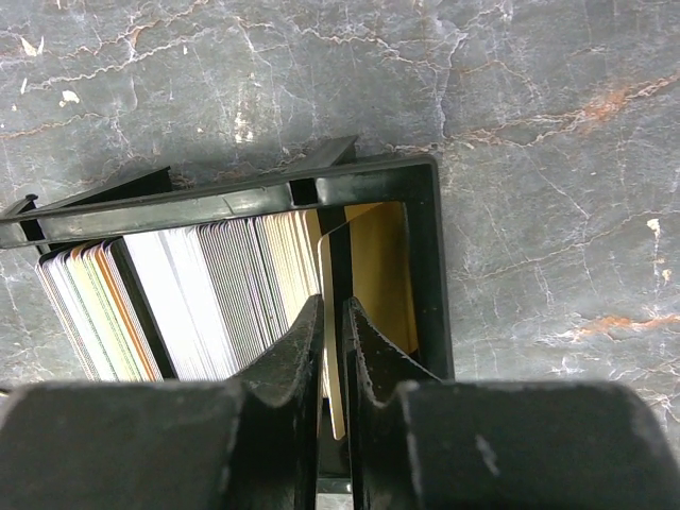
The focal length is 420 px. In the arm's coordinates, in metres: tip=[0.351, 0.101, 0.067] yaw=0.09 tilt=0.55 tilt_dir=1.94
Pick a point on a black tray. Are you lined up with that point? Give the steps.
Black tray: pixel (425, 266)
Spot straight below the gripper: (352, 251)
Gap right in the picture ≈ 0.031 m
Gap up in the picture ≈ 0.023 m (as if seen from straight overhead; perspective puts the point's pixel below the landing spot)
Picture right, in the arm's axes = (cos(yaw), sin(yaw)) = (cos(0.09), sin(0.09)) = (0.996, 0.090)
Picture up, in the arm's axes = (-sin(yaw), cos(yaw)) = (-0.090, 0.996)
Move = gap right * picture right + gap up * picture up = 0.031 * (0.996, 0.090) + 0.023 * (-0.090, 0.996) = (0.029, 0.026) m
Goal = tip + move = (0.351, 0.101) + (0.029, 0.026) = (0.380, 0.127) m
Distance to move = sqrt(0.029^2 + 0.026^2) = 0.039 m
Lined up (within 0.02 m)? 0.039 >= 0.02, so no
